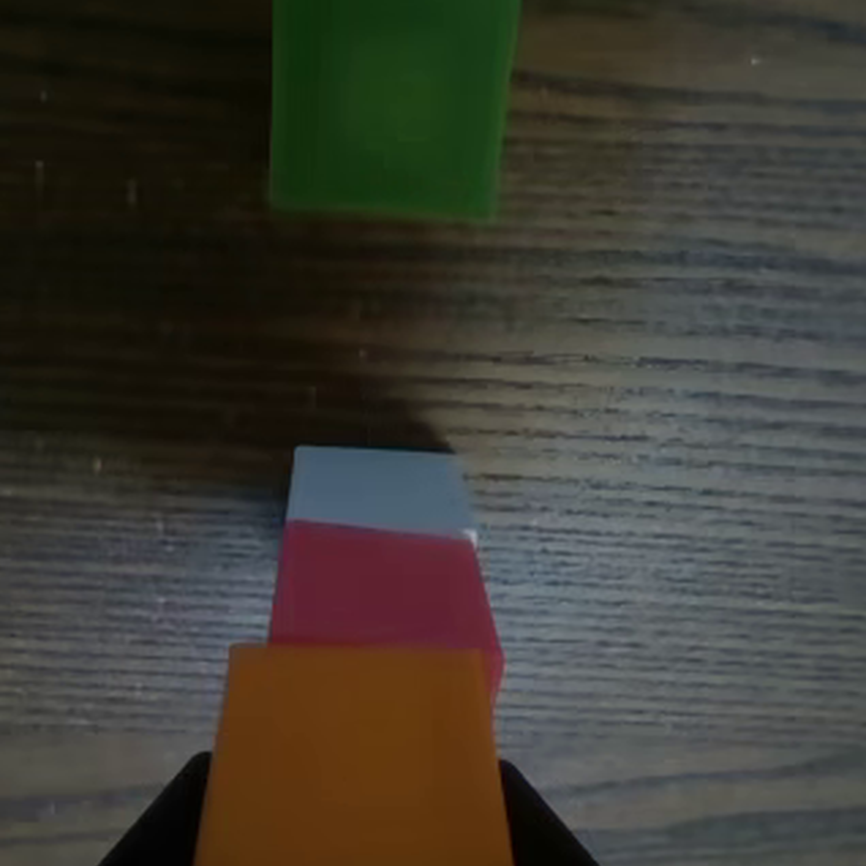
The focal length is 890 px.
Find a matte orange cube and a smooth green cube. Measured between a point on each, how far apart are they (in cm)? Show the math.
Matte orange cube: at (355, 793), depth ≈ 7.7 cm
Smooth green cube: at (390, 104), depth ≈ 9.3 cm
Difference in the image plane ≈ 6.8 cm
Depth difference = 9.3 − 7.7 = 1.6 cm
Straight-line distance = √(difference in the image plane² + depth difference²) = √(6.8² + 1.6²) = 7.0 cm
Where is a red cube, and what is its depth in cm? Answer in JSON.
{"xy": [388, 600], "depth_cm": 10.7}
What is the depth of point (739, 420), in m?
0.139
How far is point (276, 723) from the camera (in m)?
0.084
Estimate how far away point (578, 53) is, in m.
0.117
